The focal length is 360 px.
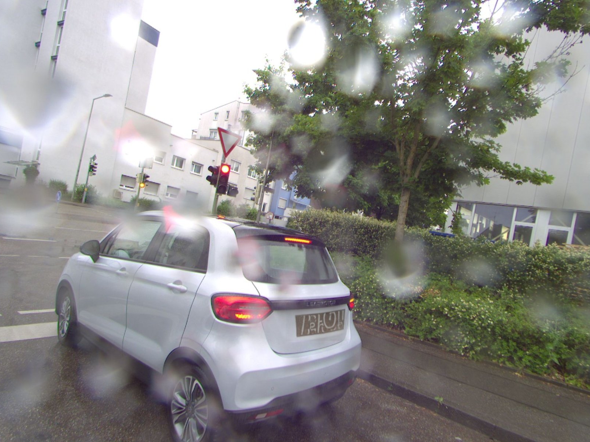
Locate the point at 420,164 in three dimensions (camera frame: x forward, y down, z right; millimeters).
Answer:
(8196, -1224, 2834)

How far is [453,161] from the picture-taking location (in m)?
7.52

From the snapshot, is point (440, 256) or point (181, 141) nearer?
point (440, 256)

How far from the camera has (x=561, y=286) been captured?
615cm

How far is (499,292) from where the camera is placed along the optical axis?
6966 millimetres

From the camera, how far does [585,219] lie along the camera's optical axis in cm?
1348

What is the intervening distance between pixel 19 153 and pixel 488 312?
128 feet

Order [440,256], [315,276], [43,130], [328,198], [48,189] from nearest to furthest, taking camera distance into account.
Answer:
[315,276] → [440,256] → [328,198] → [48,189] → [43,130]

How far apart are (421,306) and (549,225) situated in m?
11.3

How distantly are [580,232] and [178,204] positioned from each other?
3236cm

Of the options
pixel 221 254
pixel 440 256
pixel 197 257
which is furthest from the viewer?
pixel 440 256

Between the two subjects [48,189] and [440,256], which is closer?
[440,256]

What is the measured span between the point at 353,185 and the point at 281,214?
40.7m

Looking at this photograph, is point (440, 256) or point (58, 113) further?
point (58, 113)

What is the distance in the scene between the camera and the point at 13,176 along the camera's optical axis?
3229 cm

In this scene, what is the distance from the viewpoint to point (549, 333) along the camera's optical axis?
4.81 metres

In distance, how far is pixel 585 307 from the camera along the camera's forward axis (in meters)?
5.97

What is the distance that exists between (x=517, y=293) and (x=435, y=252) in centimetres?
184

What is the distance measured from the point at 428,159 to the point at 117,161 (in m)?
33.6

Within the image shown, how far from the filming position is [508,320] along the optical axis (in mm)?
5164

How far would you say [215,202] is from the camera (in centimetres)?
4421

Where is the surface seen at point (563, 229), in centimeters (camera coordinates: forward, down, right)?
(1396, 32, 1037)

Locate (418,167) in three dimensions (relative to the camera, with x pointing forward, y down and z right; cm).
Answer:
(841, -120, 285)
